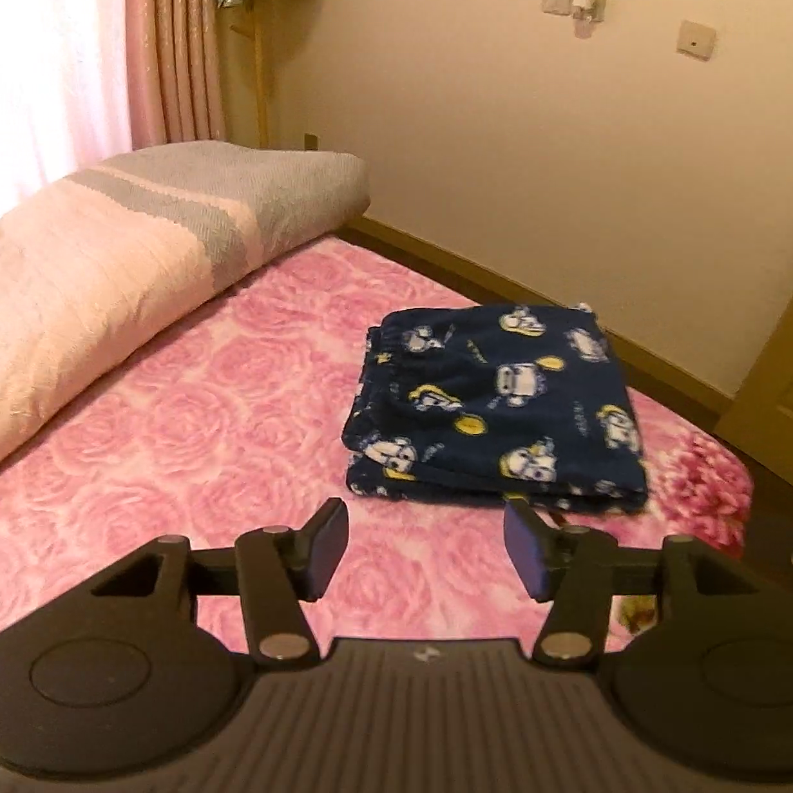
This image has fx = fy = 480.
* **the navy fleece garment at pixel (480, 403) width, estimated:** 313 millimetres
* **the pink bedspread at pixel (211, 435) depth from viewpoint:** 520 millimetres
